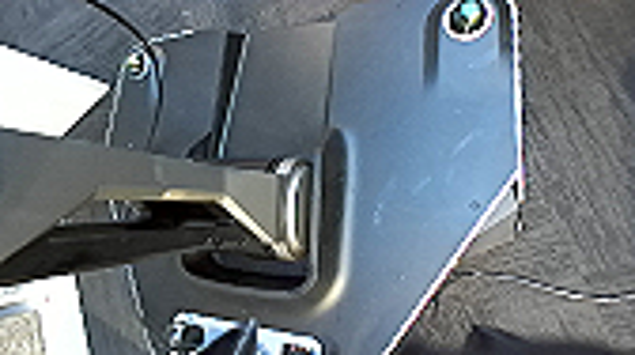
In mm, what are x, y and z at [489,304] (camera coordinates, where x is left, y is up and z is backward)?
(-317, -217, -576)

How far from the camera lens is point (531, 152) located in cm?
56.0

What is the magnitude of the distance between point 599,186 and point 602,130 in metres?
0.09

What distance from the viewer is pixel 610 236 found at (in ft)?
1.71

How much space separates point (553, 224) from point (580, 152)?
125mm

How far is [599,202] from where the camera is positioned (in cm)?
52.6

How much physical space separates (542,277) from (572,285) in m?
0.04

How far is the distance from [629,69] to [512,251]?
1.131ft

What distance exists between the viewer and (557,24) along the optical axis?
56.3 cm

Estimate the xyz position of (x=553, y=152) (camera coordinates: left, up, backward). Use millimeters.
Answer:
(-410, 46, -549)

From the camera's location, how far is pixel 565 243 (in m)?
0.54

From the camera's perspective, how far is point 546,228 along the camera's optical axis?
54.7 centimetres

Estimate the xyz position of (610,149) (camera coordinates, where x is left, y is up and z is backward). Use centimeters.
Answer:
(-48.5, 5.0, -52.6)

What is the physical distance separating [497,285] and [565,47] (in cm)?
42.3

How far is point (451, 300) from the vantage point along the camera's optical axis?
1.975ft

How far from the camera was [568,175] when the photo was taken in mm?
540

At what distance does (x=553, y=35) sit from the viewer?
1.848 ft

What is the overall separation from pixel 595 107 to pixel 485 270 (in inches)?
12.66
